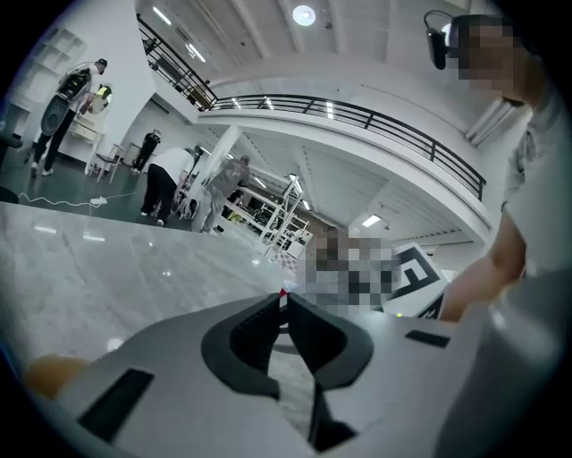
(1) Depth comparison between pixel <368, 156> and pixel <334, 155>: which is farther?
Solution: That would be pixel <334, 155>.
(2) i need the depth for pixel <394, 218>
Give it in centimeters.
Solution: Estimated at 302 cm.
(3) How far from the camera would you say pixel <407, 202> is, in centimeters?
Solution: Somewhere near 218 cm.
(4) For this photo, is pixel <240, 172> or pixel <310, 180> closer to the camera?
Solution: Pixel <240, 172> is closer to the camera.
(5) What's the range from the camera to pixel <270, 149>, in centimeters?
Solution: 372 cm or so.
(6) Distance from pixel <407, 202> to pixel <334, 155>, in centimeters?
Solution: Around 185 cm, point to point.
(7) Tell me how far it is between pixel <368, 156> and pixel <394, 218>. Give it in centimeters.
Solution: ~235 cm
